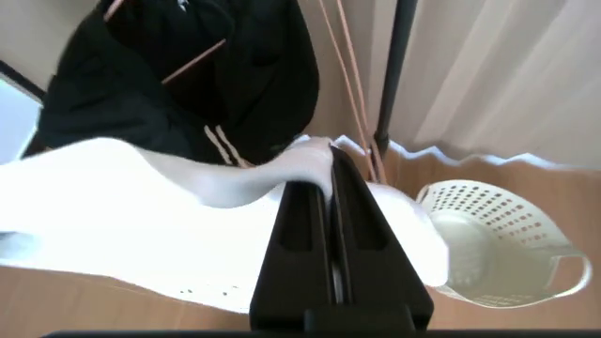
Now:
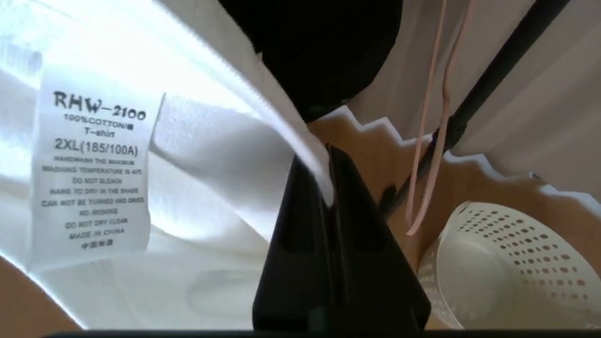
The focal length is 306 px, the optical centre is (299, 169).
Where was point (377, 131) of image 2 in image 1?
[341, 144]
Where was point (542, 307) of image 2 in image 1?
[518, 255]
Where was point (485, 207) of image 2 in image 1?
[445, 184]
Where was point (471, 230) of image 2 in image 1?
[443, 207]
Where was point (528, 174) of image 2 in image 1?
[475, 145]
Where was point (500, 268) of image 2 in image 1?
[478, 232]
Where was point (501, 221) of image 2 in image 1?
[463, 192]
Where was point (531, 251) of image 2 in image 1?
[495, 210]
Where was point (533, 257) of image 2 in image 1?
[499, 215]
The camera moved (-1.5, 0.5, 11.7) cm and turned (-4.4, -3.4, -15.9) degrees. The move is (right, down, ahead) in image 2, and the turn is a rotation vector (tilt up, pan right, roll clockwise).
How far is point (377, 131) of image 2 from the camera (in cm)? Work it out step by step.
Match in image 1: (341, 144)
Lens distortion: small
Corrected for the turn = (341, 144) rotated by (4.4, 3.4, 15.9) degrees = (368, 135)
Shift in x = 368 - 377 = -9 px, too small to triangulate
Depth by eye: about 135.4 cm
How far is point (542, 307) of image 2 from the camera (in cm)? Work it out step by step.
Match in image 1: (518, 255)
Lens distortion: small
Corrected for the turn = (518, 255) rotated by (4.4, 3.4, 15.9) degrees = (510, 293)
Shift in x = 510 - 542 = -32 px
Pixels from centre = 510 - 299 = 211 px
Depth = (focal length * move right - pixels from centre * move ahead) / shift = (306 * (-1.5) - 211 * 11.7) / (-32) = (-459 - 2468.7) / (-32) = -2927.7 / (-32) = 91.5 cm
